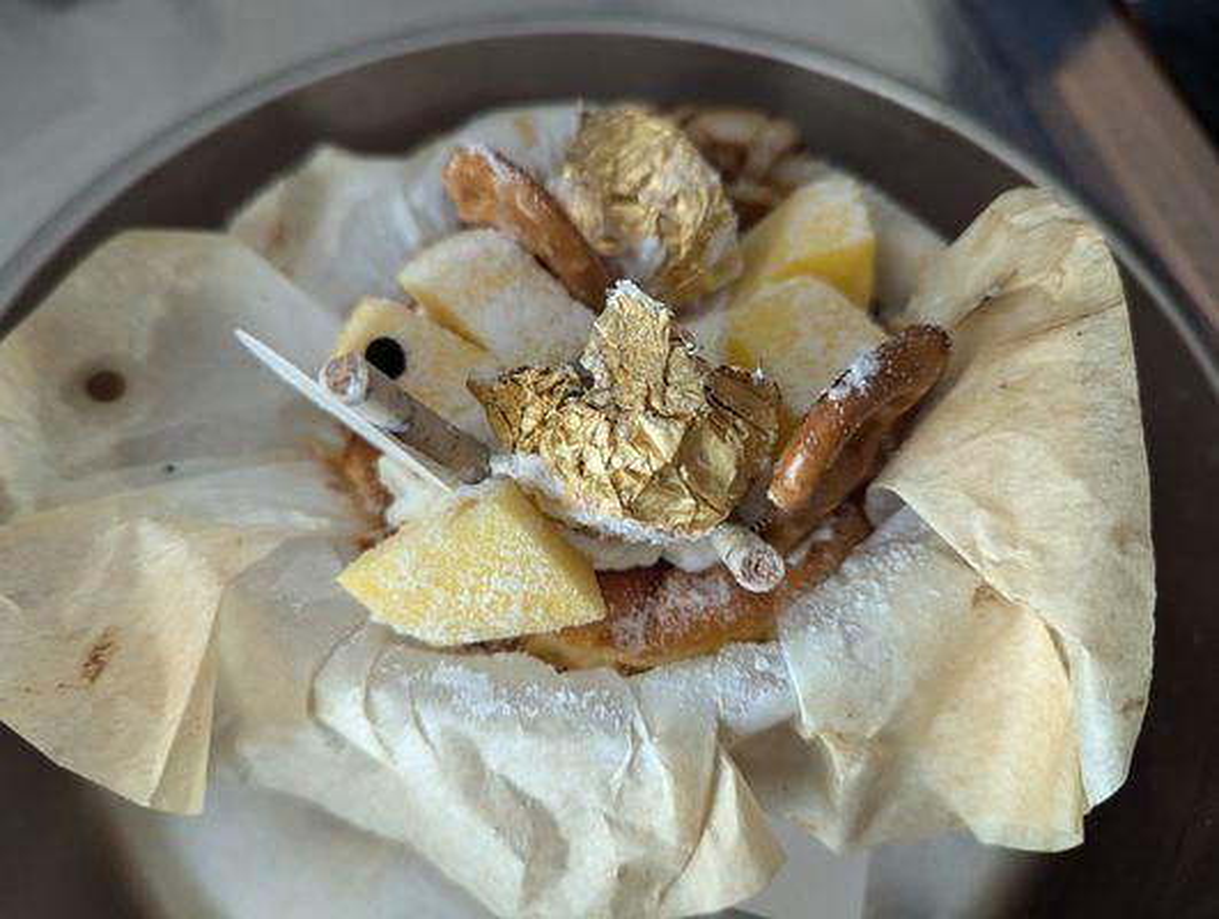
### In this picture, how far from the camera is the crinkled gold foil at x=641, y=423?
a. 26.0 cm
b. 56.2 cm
a.

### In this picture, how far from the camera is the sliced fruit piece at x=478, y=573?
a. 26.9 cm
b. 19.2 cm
a.

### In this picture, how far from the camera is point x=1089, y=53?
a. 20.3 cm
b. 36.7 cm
b.

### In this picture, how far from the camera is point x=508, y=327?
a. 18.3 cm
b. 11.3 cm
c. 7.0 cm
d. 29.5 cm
d.

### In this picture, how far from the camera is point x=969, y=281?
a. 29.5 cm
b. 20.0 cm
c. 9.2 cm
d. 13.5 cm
a.

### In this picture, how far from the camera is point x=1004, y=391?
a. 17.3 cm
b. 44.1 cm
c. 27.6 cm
c.

